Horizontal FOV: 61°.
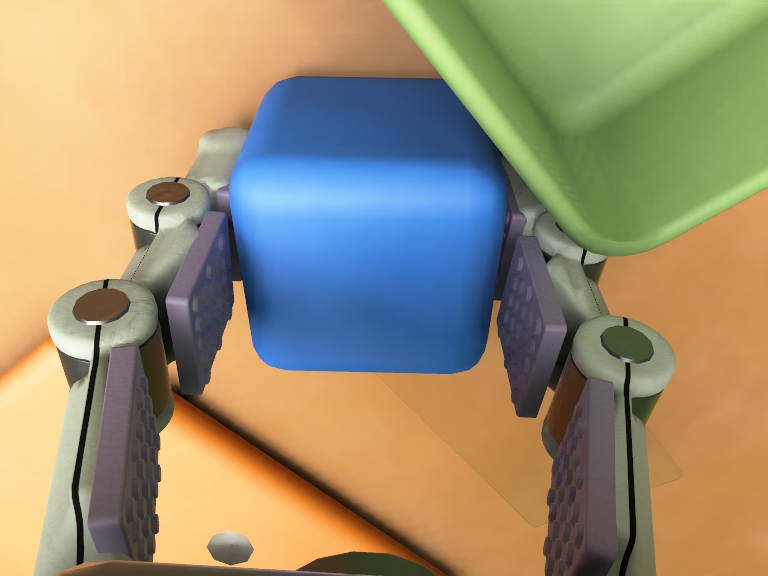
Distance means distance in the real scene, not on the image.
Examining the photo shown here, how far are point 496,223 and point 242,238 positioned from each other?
45 millimetres

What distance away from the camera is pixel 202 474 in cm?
21.5

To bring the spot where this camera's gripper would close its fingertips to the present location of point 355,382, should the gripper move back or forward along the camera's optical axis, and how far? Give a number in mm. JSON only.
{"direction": "forward", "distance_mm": 68}

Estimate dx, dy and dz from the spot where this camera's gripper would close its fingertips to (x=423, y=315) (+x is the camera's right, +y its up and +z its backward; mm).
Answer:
(10, -19, 17)

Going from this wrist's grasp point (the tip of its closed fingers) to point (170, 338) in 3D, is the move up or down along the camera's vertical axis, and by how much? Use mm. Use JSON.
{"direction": "down", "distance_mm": 23}

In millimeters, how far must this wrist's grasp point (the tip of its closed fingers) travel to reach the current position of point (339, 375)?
79

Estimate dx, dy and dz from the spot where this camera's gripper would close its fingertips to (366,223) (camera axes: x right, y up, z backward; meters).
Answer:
(0.000, -0.003, 0.030)

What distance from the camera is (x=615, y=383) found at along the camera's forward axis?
0.092 metres

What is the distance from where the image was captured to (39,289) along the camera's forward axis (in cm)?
18.6

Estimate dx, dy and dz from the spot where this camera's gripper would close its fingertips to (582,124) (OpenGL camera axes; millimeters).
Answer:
(46, 22, -4)

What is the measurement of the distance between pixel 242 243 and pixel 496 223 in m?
0.045

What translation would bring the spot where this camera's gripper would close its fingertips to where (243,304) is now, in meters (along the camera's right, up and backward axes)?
(-0.038, -0.019, -0.048)

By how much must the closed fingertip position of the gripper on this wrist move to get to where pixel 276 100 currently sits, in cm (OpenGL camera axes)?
(-1.9, 2.3, 1.0)

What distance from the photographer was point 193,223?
0.114m

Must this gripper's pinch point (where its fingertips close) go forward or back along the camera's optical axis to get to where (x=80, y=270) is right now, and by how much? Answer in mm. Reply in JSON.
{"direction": "forward", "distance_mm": 42}

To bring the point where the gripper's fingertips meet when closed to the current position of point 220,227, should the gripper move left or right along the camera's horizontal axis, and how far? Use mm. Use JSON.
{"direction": "left", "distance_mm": 26}

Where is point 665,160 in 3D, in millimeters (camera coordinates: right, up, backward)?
(52, 24, -120)

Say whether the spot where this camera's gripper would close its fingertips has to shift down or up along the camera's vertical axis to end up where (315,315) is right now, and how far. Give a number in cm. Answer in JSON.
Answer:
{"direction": "down", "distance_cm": 1.9}

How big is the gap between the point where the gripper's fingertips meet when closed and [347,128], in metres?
0.026

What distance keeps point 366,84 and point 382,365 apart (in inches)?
2.29
